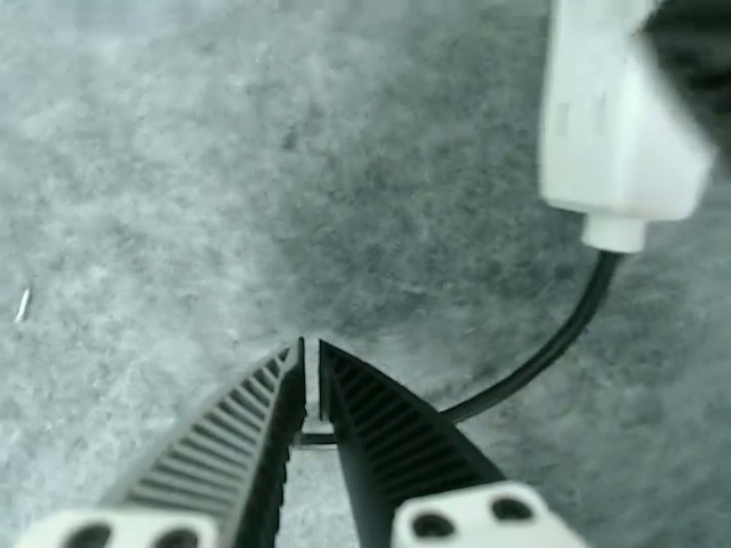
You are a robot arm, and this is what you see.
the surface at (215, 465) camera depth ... 9 cm
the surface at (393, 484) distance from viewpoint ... 8 cm
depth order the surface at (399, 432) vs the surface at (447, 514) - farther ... the surface at (399, 432)
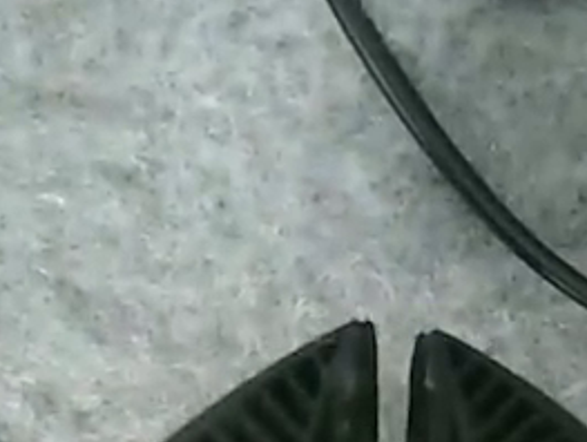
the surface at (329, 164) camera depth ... 15 cm
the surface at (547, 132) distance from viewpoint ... 14 cm
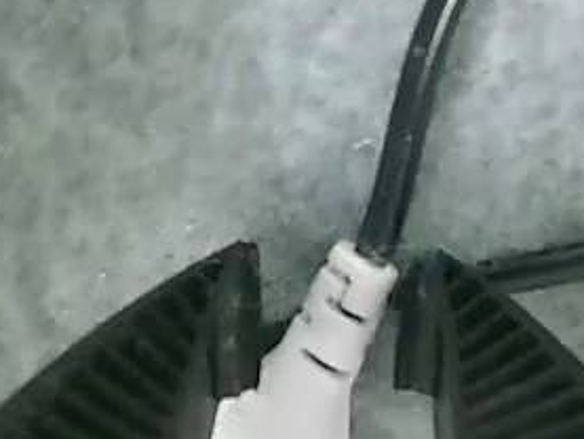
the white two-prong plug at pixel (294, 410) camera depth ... 14 cm
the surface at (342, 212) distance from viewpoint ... 13 cm
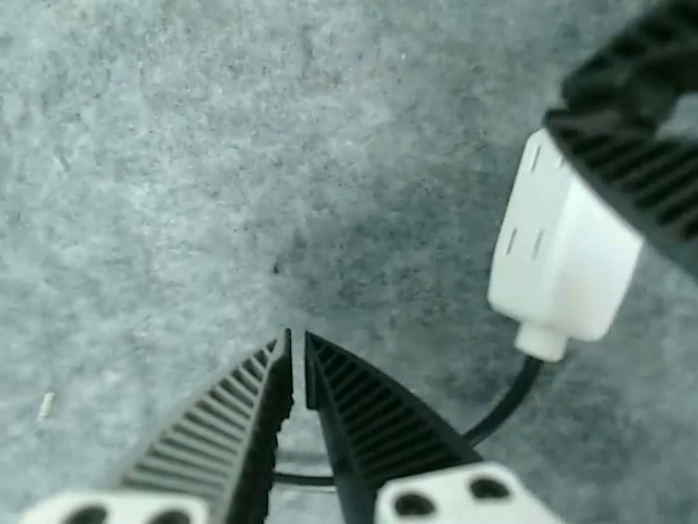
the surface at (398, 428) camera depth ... 9 cm
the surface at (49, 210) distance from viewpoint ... 13 cm
